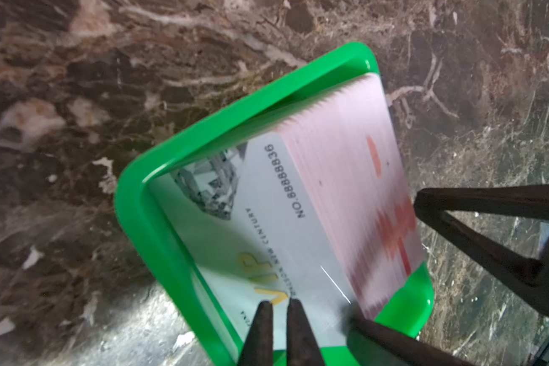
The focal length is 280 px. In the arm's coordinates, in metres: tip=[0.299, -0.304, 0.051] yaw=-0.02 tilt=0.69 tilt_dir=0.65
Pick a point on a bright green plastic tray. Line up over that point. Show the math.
Bright green plastic tray: pixel (351, 61)
Where the gripper would land: (250, 294)
Error right in the image ≈ 0.028 m
Error up in the image ≈ 0.081 m
Image right, in the arm's axes = (cos(yaw), sin(yaw)) = (cos(-0.02), sin(-0.02)) = (1.000, -0.020)
Image up, in the arm's axes = (-sin(yaw), cos(yaw)) = (0.020, 1.000)
Move = error right × image right + error up × image up = 0.028 × (1.000, -0.020) + 0.081 × (0.020, 1.000) = (0.030, 0.080) m
New position = tip + move = (0.299, -0.304) + (0.030, 0.080) = (0.329, -0.224) m
Distance to move = √(0.030² + 0.080²) = 0.085 m
Lined up to begin with (within 0.02 m)? 0.085 ≥ 0.02, so no
